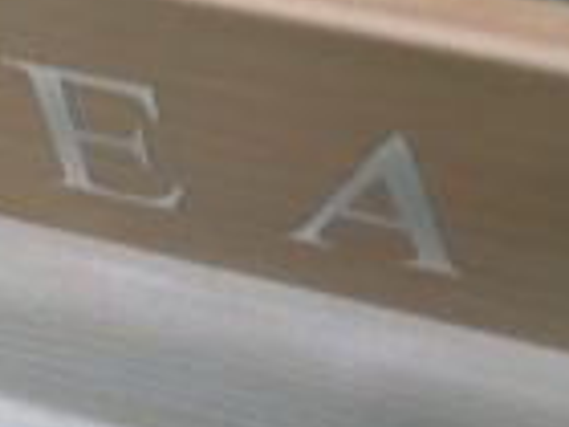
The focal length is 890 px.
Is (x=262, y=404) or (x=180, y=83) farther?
(x=262, y=404)

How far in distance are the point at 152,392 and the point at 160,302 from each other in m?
0.020

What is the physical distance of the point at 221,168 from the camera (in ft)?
0.515

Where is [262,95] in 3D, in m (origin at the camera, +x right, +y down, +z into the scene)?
(-0.004, -0.018, 0.138)

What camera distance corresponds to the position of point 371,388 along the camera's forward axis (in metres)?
0.172

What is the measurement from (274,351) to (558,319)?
2.15 inches

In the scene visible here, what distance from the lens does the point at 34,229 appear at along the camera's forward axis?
192 mm

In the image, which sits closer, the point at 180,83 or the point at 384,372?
the point at 180,83

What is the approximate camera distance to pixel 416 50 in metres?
0.123

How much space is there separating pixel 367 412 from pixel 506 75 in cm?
7.5

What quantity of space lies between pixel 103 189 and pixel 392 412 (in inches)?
2.79

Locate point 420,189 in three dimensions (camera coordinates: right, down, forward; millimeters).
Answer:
(22, -4, 147)

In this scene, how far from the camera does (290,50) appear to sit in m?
0.129

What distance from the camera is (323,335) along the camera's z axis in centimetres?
17.8

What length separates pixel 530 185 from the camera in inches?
5.47

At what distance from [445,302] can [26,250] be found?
8.9 cm

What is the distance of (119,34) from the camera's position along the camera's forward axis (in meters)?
0.135

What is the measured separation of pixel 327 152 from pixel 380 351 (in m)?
0.050

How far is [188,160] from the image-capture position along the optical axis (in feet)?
0.516

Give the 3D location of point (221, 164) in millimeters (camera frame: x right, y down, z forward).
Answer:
(-11, -8, 155)
